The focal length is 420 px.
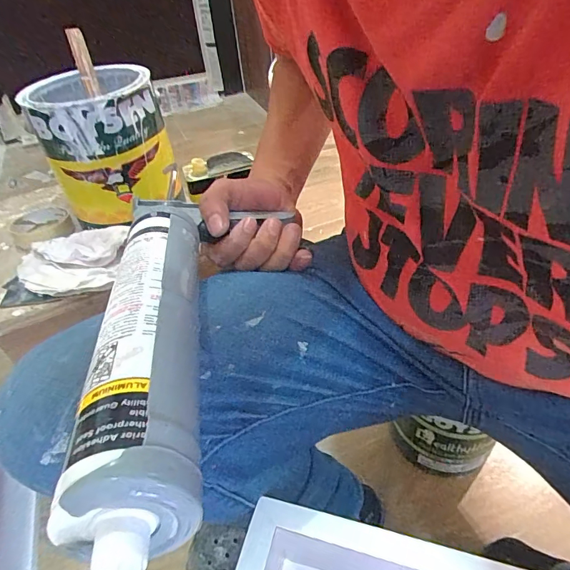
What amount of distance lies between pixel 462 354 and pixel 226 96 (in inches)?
76.12

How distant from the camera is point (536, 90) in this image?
0.548 feet

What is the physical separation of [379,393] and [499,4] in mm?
276

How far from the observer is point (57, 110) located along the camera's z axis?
0.475m

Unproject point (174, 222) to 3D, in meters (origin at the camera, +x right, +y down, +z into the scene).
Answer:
(-0.082, -0.046, 0.312)

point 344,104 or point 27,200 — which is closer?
point 344,104

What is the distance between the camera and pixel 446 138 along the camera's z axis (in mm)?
232

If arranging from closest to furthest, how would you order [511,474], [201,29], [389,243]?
1. [389,243]
2. [511,474]
3. [201,29]

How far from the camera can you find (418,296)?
31.2cm

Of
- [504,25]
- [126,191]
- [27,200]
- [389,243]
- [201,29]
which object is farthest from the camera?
[201,29]

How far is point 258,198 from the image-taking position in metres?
0.392

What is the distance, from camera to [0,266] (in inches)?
24.40

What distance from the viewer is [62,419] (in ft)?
0.765

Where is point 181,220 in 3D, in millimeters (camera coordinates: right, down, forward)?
(-79, -49, 321)

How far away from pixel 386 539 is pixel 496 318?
0.656 ft

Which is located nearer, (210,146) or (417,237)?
(417,237)

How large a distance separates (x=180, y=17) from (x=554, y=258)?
2059 millimetres

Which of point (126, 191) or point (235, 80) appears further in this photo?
point (235, 80)

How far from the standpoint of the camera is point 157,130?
1.846 ft

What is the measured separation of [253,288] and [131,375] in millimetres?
159

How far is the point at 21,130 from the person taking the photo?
1.763 metres

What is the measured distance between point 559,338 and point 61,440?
11.30 inches

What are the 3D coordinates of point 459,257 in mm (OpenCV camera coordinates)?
(112, -18, 269)
